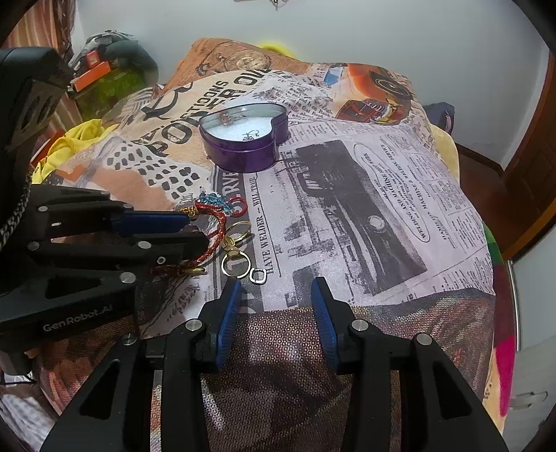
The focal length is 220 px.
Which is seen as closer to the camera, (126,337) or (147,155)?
(126,337)

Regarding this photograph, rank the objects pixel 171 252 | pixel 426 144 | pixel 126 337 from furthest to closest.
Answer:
pixel 426 144, pixel 171 252, pixel 126 337

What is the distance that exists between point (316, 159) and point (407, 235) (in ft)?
0.370

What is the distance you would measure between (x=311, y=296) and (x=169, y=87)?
2.163ft

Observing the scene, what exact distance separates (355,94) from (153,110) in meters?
0.441

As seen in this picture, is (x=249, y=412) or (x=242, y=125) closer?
(x=249, y=412)

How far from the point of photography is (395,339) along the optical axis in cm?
6.8

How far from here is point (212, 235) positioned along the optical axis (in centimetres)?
15.2

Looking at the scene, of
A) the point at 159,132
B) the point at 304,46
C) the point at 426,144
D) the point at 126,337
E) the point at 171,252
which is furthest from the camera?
the point at 304,46

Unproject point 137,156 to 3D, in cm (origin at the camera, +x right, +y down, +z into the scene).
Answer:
(-15.9, -7.9, 20.4)

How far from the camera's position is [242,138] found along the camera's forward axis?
207 mm

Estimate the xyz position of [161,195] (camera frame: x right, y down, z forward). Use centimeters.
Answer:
(-10.6, -2.8, 17.8)

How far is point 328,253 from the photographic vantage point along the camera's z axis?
13.8 centimetres

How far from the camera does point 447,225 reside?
6.23 inches

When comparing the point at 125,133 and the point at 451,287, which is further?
the point at 125,133

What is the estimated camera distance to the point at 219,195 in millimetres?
179

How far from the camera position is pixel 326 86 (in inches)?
18.83

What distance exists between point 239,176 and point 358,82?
0.510 metres

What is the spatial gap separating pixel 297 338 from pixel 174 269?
8.7 centimetres

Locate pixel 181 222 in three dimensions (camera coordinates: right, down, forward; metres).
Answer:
(-0.068, -0.003, 0.146)

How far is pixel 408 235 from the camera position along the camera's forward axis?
0.478ft

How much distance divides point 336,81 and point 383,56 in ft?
2.811

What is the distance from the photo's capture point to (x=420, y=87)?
99.3 cm
